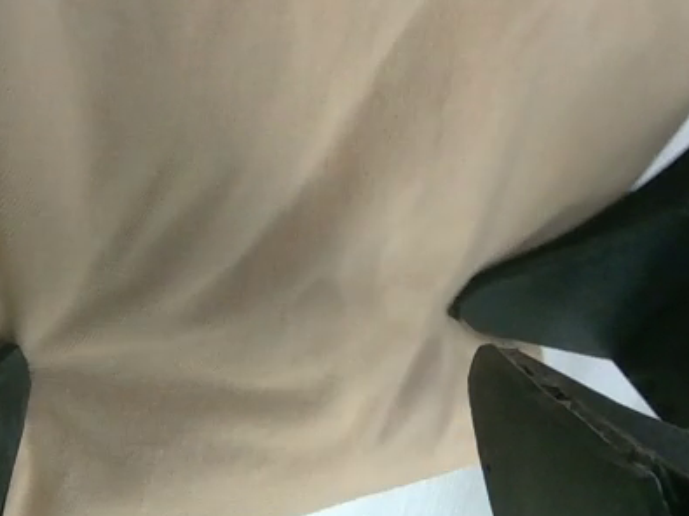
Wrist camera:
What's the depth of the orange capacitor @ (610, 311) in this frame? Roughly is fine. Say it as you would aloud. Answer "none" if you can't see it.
none
Which one is deeper in the image, the tan cloth @ (231, 105) or the point at (39, 77)? Answer "none" if you can't see it.
The tan cloth @ (231, 105)
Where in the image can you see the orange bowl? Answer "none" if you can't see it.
none
Measure the straight-line distance from the point at (614, 419) to the point at (168, 288). Roughly is fine. Say it as you would aloud.
Nine centimetres
